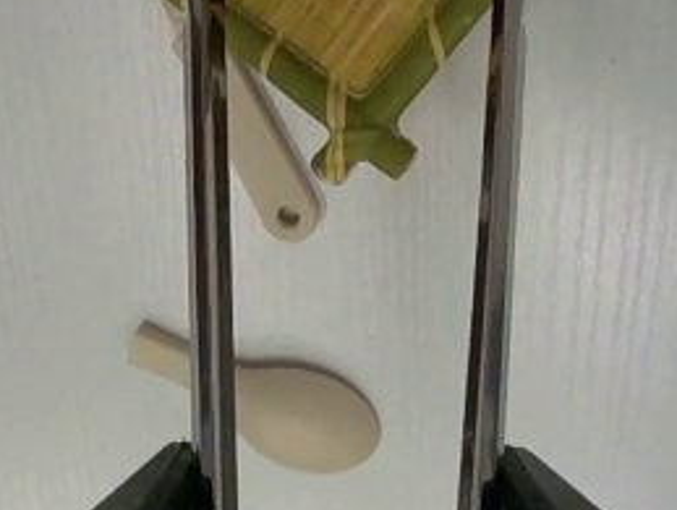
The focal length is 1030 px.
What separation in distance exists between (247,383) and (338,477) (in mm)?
41

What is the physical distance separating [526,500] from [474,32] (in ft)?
0.471

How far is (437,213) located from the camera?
26.1 centimetres

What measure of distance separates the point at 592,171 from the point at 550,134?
1.4 cm

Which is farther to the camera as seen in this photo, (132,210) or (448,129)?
(132,210)

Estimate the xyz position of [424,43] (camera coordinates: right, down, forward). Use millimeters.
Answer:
(19, -45, 224)

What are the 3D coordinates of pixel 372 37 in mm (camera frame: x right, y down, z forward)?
(8, -47, 229)

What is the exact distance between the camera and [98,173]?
0.278 metres

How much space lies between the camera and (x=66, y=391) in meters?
0.311

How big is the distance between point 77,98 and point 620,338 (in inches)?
6.06

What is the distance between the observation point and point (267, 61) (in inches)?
9.18

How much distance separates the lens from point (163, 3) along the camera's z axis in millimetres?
249

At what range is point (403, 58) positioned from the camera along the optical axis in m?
0.226

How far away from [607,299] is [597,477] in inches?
2.18

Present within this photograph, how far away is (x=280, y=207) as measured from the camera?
26.6cm

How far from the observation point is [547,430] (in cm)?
27.9

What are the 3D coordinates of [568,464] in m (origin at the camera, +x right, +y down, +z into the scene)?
(0.065, 0.059, 0.282)

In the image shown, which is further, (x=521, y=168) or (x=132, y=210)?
(x=132, y=210)

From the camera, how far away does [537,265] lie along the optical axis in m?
0.260

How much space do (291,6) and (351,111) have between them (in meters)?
0.028
